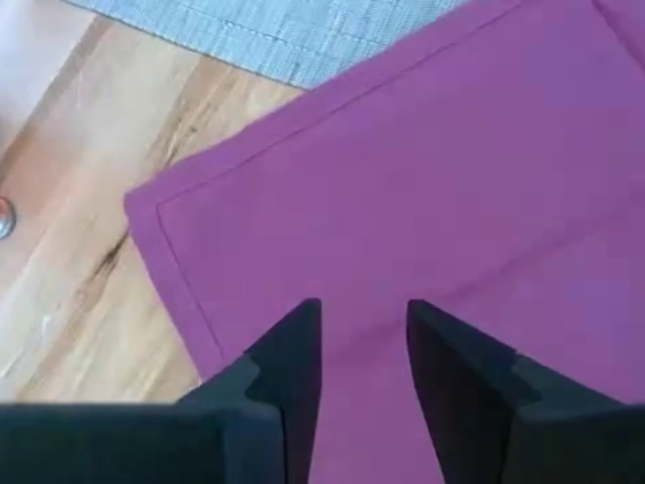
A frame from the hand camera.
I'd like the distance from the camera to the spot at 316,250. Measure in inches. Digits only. 7.6
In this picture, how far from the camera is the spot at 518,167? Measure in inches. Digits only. 7.3
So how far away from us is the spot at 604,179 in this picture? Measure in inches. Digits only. 7.1
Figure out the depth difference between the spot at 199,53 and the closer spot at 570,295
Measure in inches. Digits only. 1.6
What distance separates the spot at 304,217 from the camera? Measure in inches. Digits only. 7.7
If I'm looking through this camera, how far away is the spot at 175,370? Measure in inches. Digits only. 7.7
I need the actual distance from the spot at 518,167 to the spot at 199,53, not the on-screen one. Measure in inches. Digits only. 6.3
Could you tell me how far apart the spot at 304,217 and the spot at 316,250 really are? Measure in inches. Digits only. 0.6
